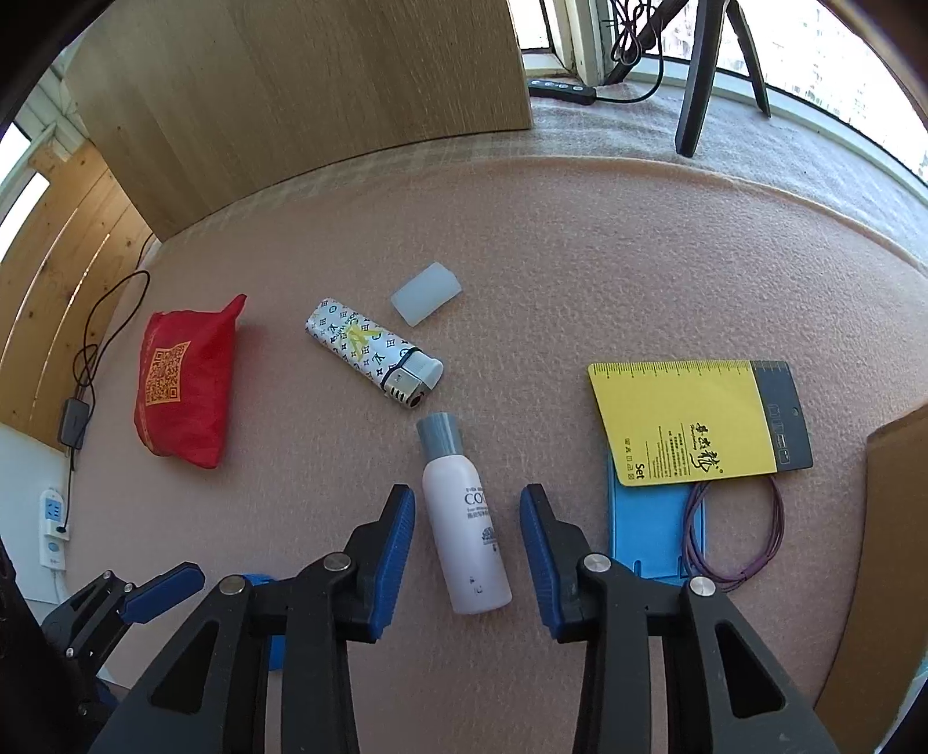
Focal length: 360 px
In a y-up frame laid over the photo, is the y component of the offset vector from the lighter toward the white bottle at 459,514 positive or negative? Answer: Negative
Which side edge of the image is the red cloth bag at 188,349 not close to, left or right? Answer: Right
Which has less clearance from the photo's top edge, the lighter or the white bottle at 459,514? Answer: The lighter
